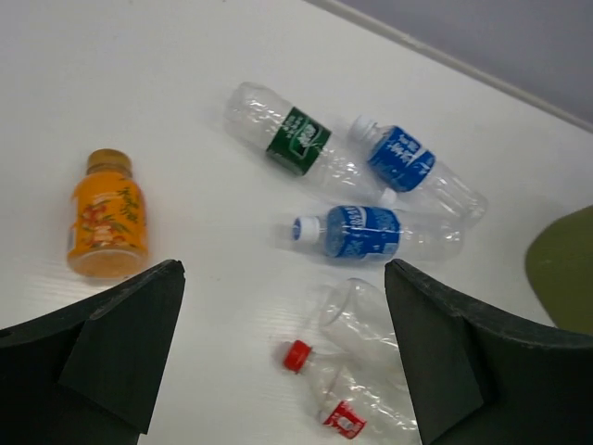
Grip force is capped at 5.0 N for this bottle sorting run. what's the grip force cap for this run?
The grip force cap is 5.0 N.
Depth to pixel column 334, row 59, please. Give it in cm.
54.0 cm or so.
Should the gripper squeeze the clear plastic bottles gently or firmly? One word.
Gently
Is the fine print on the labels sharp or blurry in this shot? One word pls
Blurry
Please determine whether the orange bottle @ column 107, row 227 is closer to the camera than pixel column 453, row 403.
No
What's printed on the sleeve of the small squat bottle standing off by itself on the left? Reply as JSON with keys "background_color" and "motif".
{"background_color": "orange", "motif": "plant-like print"}
